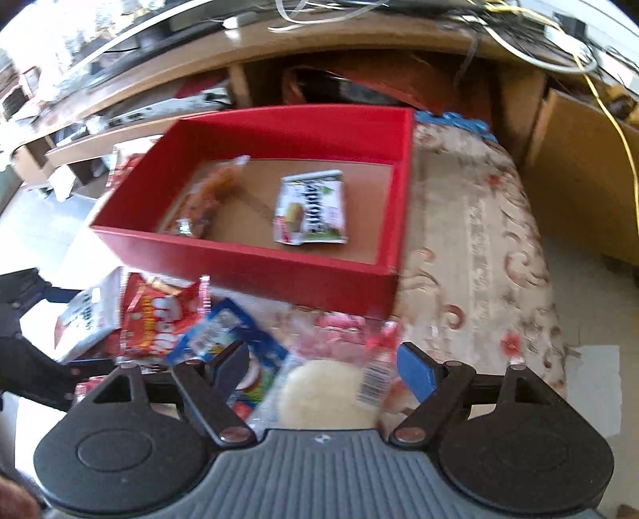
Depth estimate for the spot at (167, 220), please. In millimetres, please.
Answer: It's roughly 301mm from the lens.
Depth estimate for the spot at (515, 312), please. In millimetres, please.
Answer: It's roughly 198mm from the lens.
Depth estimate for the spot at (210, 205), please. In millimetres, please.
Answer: It's roughly 278mm from the lens.
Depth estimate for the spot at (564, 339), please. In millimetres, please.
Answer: It's roughly 402mm from the lens.
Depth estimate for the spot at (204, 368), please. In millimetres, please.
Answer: It's roughly 93mm from the lens.
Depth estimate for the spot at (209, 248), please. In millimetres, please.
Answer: It's roughly 185mm from the lens.
